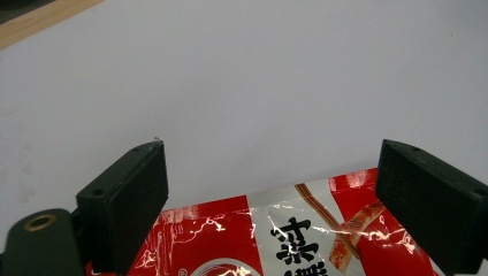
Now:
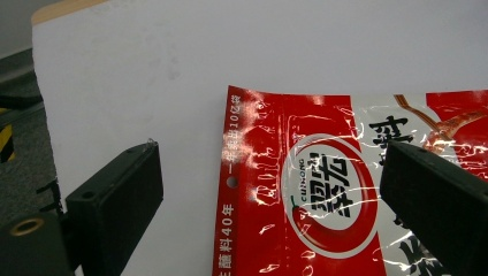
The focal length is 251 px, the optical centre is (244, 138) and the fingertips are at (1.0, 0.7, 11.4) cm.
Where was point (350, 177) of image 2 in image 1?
out of view
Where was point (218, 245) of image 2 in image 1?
out of view
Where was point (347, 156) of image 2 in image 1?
out of view
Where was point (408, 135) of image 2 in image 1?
[312, 243]
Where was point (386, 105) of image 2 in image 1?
[287, 201]
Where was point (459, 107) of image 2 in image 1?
[362, 196]
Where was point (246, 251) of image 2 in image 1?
out of view
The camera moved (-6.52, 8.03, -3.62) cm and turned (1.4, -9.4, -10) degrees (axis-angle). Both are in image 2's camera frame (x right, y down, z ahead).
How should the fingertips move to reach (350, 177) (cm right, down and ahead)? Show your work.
Same point in image 1: out of view, so can't triangulate
Depth ≈ 17.3 cm
Right of the camera = (x − centre x) × depth / focal length = (350 − 244) × 17.3 / 251 = 7.3 cm
Down from the camera = (y − centre y) × depth / focal length = (177 − 138) × 17.3 / 251 = 2.7 cm
From the fingertips = (right, down, depth) − fingertips = (7.3, 2.7, 17.3) − (1.0, 0.7, 11.4) = (6.3, 2.0, 5.9) cm
Between the fingers? no
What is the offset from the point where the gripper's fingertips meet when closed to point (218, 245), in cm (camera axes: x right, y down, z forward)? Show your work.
Same point in image 1: out of view, so can't triangulate
Depth ≈ 15.1 cm
Right of the camera = (x − centre x) × depth / focal length = (218 − 244) × 15.1 / 251 = -1.6 cm
Down from the camera = (y − centre y) × depth / focal length = (245 − 138) × 15.1 / 251 = 6.4 cm
From the fingertips = (right, down, depth) − fingertips = (-1.6, 6.4, 15.1) − (1.0, 0.7, 11.4) = (-2.6, 5.7, 3.7) cm
Between the fingers? no
